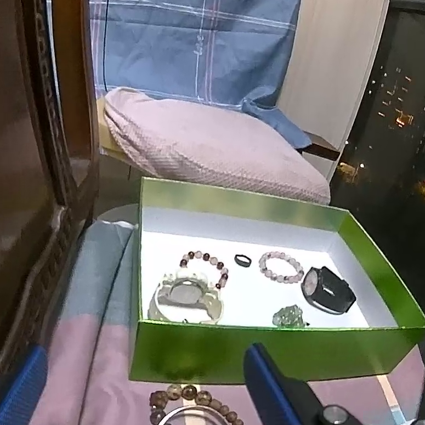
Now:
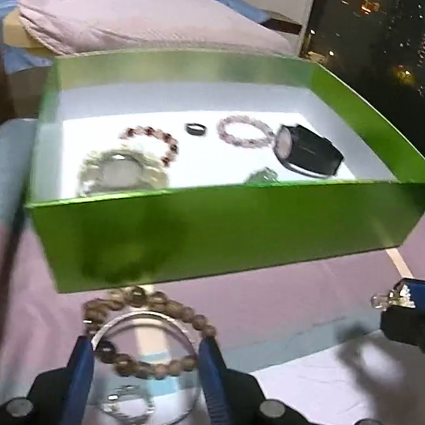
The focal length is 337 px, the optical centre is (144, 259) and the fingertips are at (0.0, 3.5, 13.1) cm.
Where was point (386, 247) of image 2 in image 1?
[378, 373]
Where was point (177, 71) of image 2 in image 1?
[235, 207]
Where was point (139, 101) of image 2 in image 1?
[201, 227]
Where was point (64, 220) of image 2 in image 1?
[151, 333]
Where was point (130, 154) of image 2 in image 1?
[197, 282]
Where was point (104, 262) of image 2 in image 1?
[168, 363]
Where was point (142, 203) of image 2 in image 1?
[203, 330]
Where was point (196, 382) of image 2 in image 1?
out of view
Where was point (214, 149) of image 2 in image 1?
[256, 280]
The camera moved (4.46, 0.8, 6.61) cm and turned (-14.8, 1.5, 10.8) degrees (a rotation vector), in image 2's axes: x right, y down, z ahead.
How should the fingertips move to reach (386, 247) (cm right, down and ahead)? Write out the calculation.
Match in image 1: (378, 373)
Lens distortion: too large to triangulate
Depth by eye ≈ 22.1 cm
Right of the camera ≈ 19.6 cm
Down from the camera ≈ -1.0 cm
Offset = (right, down, depth) − fingertips = (19.6, -1.0, 22.1) − (0.0, 3.5, 13.1) = (19.6, -4.5, 9.0) cm
Between the fingers? no
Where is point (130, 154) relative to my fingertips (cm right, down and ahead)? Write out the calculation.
Match in image 1: (197, 282)
Lens distortion: small
Without the rotation = (197, 282) rotated by (14.8, -1.5, -10.8) degrees = (184, 185)
Shift in x = 184 − 130 = 54 px
Pixels from centre = 184 − 144 = 40 px
Depth = (focal length × move right − pixels from centre × move ahead) / shift = (337 × 4.46 − 40 × 6.61) / 54 = (1503.02 − 264.4) / 54 = 1238.62 / 54 = 22.9 cm
Right of the camera ≈ -1.0 cm
Down from the camera ≈ -7.4 cm
Offset = (right, down, depth) − fingertips = (-1.0, -7.4, 22.9) − (0.0, 3.5, 13.1) = (-1.0, -10.9, 9.8) cm
Between the fingers? no
